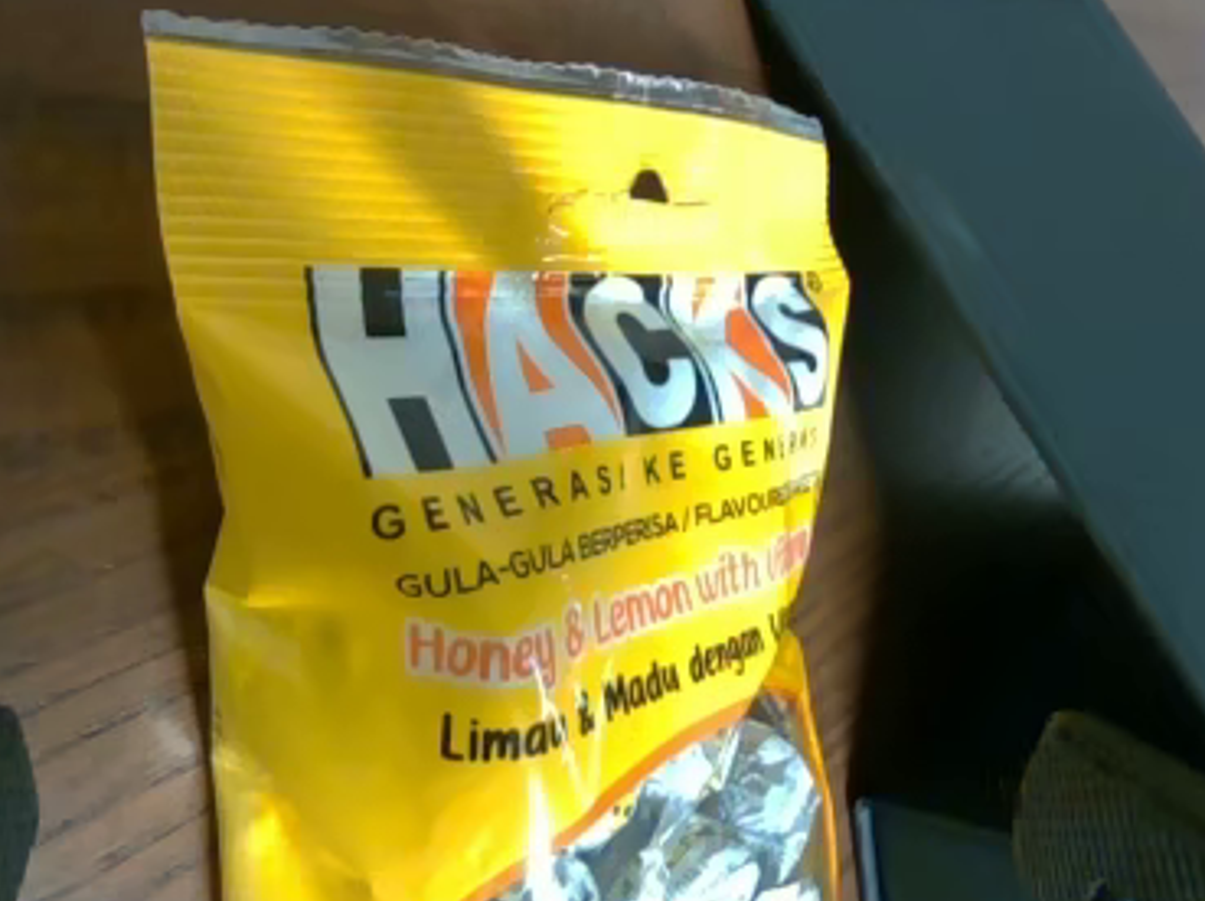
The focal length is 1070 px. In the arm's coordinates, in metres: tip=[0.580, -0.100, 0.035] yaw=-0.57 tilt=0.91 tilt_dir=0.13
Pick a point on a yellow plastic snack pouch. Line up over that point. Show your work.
Yellow plastic snack pouch: at (504, 269)
Going straight down, the gripper lands at: (442, 746)
Gap right in the image ~ 0.011 m
Gap up in the image ~ 0.048 m
Image right, in the arm's axes = (cos(yaw), sin(yaw)) = (cos(-0.57), sin(-0.57)) = (0.842, -0.540)
Image up, in the arm's axes = (-sin(yaw), cos(yaw)) = (0.540, 0.842)
Move = gap right * image right + gap up * image up = 0.011 * (0.842, -0.540) + 0.048 * (0.540, 0.842) = (0.035, 0.034) m
New position = tip + move = (0.580, -0.100) + (0.035, 0.034) = (0.615, -0.066) m
Length of the move = sqrt(0.035**2 + 0.034**2) = 0.049 m
Already lined up (within 0.02 m)? 0.049 >= 0.02, so no
